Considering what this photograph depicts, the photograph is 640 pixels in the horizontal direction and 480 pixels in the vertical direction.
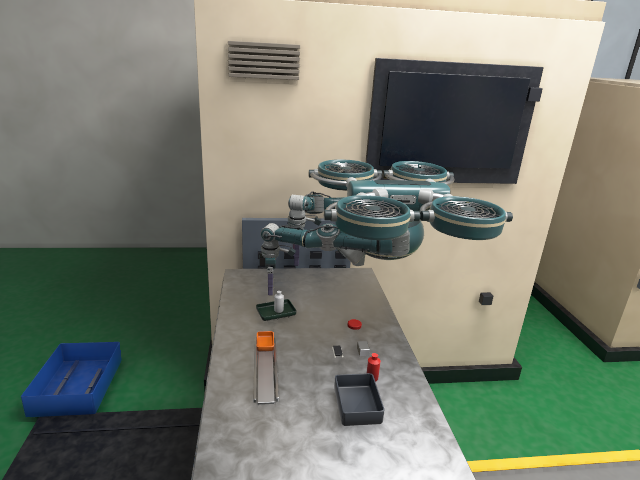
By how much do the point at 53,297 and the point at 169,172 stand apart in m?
1.37

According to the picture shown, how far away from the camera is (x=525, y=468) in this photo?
2.17 m

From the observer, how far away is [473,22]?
1.96m

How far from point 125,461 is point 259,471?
51.04 inches

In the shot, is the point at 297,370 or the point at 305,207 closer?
the point at 297,370

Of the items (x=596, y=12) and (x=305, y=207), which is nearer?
(x=305, y=207)

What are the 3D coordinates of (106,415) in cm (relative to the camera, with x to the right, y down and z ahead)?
(-110.1, 90.5, 232.3)

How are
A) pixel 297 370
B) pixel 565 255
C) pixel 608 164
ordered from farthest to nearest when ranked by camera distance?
pixel 565 255, pixel 608 164, pixel 297 370

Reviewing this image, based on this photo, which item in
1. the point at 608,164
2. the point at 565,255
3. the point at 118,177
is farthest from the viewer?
the point at 118,177

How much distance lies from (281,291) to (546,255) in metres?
2.66

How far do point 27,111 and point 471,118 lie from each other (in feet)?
11.46

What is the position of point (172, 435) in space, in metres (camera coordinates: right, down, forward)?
(-0.730, 0.967, 2.229)

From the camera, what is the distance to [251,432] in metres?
1.23

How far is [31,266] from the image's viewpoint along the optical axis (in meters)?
3.80

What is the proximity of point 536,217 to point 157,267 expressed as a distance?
9.807 feet

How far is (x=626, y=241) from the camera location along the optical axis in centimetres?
287.0

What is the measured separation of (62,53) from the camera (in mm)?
3527

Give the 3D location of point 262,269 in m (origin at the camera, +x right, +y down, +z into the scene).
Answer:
(-0.270, 0.138, 2.112)

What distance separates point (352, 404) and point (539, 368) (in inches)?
81.70

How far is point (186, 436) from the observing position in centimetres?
222.8

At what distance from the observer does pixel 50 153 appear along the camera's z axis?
3813 millimetres

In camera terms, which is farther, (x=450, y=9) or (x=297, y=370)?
(x=450, y=9)

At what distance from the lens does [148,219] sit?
13.599ft
